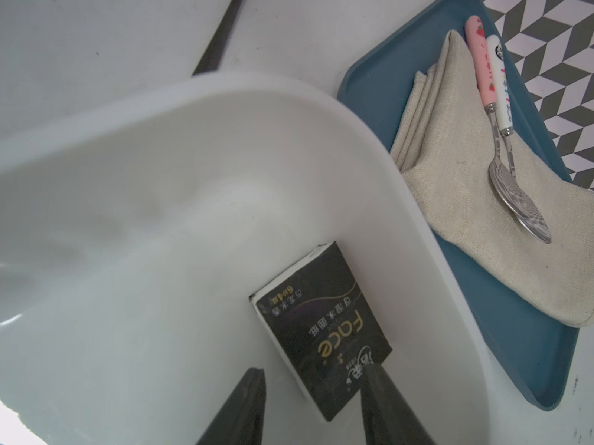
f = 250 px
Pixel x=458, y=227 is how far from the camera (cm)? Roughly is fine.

16 cm or so.

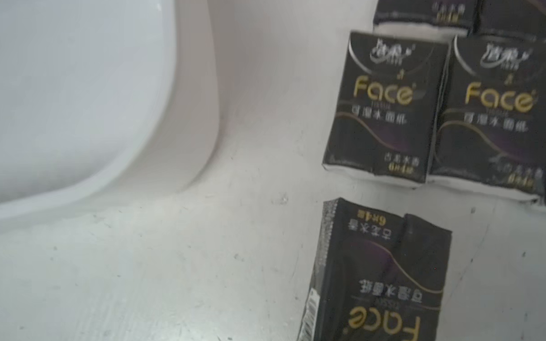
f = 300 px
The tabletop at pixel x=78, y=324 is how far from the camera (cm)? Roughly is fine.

17 cm or so.

